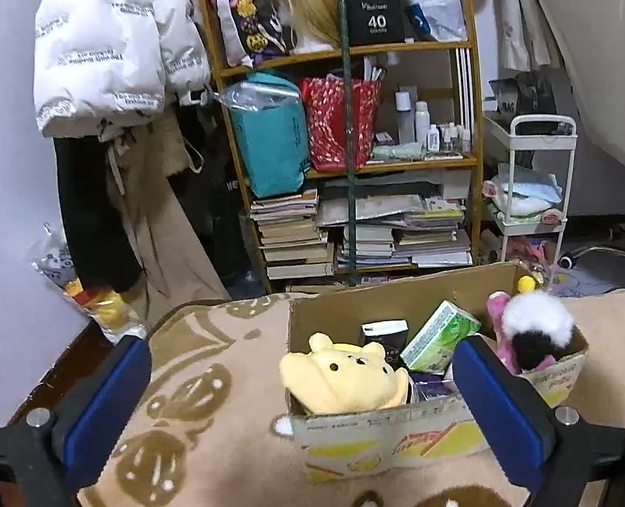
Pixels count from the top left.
What's the straight distance from the surface at (6, 108) over to the surface at (366, 29)? ~1049 millimeters
Who's closer to the camera, the surface at (6, 108) or the surface at (484, 52)? The surface at (6, 108)
Tell me the distance from the camera to the surface at (563, 200). ~805 millimeters
what is distance of the surface at (367, 230) to the camera ~1078 millimeters
Tell me the distance from the viewpoint to the surface at (366, 29). ~780 millimeters
Could you estimate how far the surface at (455, 161) is from the camera? ~915 millimeters
Could you estimate how far the surface at (251, 170) is from the camera? ~960 millimeters
What's the spatial distance between the surface at (484, 52) and the surface at (367, 230)? ~730 millimeters
